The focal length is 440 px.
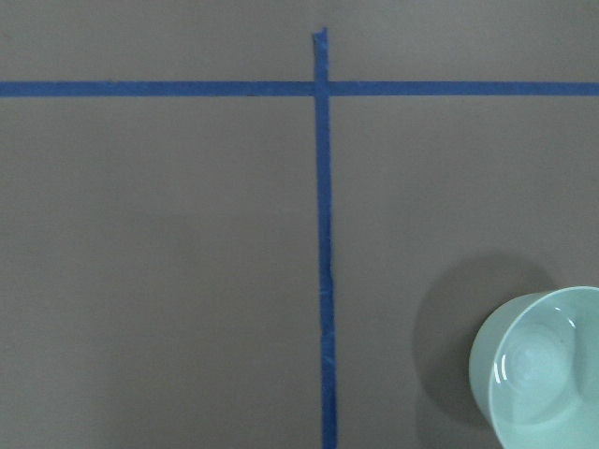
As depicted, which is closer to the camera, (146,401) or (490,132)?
(146,401)

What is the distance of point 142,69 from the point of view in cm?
27.3

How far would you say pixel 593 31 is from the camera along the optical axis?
0.317 metres

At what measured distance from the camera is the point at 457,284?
0.982 ft

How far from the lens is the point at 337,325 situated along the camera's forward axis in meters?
0.287

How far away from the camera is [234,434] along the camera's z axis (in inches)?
10.92

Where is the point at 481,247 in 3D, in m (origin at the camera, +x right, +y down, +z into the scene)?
(0.126, 0.014, 0.302)

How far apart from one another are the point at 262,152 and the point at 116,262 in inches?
4.51

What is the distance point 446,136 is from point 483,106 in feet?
0.114

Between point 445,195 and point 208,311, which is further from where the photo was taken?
point 445,195

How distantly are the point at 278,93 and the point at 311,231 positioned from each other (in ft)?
0.305

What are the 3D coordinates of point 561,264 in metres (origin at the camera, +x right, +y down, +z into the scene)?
(0.187, 0.027, 0.311)

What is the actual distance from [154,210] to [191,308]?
6.5 centimetres

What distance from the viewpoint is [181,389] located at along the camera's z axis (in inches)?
10.76

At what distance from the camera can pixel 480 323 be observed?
302 mm

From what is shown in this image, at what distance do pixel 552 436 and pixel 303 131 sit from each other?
26.3 cm

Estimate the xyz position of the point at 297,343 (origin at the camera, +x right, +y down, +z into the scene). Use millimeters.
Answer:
(-2, 76, 284)

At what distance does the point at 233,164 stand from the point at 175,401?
0.506ft

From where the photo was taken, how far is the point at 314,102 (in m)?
0.288

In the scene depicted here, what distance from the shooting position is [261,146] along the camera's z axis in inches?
11.12
